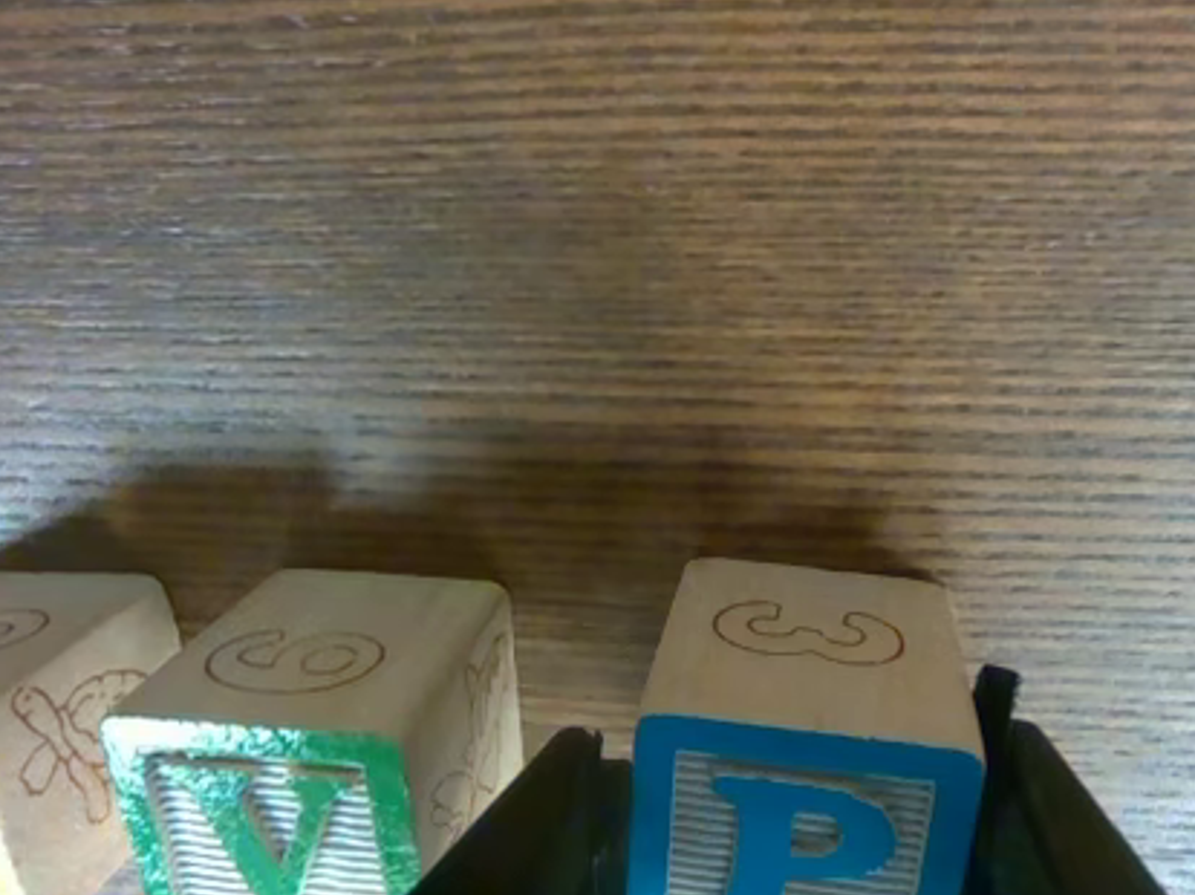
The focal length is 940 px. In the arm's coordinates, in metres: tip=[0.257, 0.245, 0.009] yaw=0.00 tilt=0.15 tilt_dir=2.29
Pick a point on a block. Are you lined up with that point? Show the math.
Block: pixel (806, 734)
Spot straight below the gripper: (734, 783)
Offset right in the image ≈ 0.007 m
Offset up in the image ≈ 0.016 m
Image right, in the arm's axes = (cos(yaw), sin(yaw)) = (cos(0.00), sin(0.00)) = (1.000, 0.000)
Image up, in the arm's axes = (-sin(yaw), cos(yaw)) = (0.000, 1.000)
Move = offset right × image right + offset up × image up = 0.007 × (1.000, 0.000) + 0.016 × (0.000, 1.000) = (0.007, 0.016) m
New position = tip + move = (0.257, 0.245) + (0.007, 0.016) = (0.264, 0.261) m
Length of the move = √(0.007² + 0.016²) = 0.017 m
Lined up (within 0.02 m)? 0.017 < 0.02, so yes
